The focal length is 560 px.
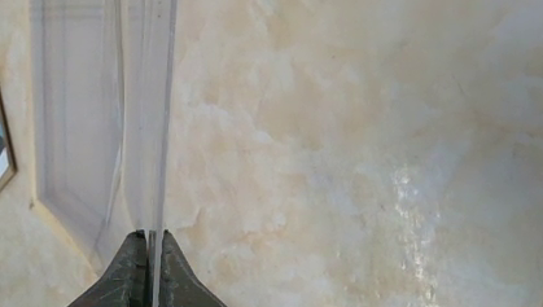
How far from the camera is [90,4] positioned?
317mm

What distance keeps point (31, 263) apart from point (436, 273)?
377 mm

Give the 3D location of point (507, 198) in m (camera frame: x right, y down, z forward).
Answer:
(0.059, 0.012, 0.155)

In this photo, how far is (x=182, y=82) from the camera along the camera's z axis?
0.834 feet

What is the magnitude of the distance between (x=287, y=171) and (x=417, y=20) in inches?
2.82

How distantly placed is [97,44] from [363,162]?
194 millimetres

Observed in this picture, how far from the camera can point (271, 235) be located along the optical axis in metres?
0.22

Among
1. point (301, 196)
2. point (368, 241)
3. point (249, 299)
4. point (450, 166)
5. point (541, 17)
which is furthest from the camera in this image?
point (249, 299)

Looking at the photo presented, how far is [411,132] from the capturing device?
173mm

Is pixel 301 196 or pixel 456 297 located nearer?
pixel 456 297

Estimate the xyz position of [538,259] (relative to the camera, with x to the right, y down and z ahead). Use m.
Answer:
(0.065, 0.026, 0.151)

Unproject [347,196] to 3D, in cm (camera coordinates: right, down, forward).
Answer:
(2.4, 1.4, 19.2)

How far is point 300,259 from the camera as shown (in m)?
0.21

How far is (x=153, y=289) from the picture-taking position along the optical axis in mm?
102

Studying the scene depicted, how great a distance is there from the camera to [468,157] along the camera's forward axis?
0.16 metres

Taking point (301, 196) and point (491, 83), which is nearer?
point (491, 83)

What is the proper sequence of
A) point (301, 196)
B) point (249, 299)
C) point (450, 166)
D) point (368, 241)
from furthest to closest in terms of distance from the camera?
point (249, 299) → point (301, 196) → point (368, 241) → point (450, 166)

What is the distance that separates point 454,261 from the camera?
168mm

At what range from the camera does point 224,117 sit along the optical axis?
0.23 meters

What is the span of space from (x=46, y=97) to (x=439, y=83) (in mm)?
292

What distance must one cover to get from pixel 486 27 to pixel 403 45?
0.02 metres

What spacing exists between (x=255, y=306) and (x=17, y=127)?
0.969 ft

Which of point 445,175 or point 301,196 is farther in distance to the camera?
point 301,196
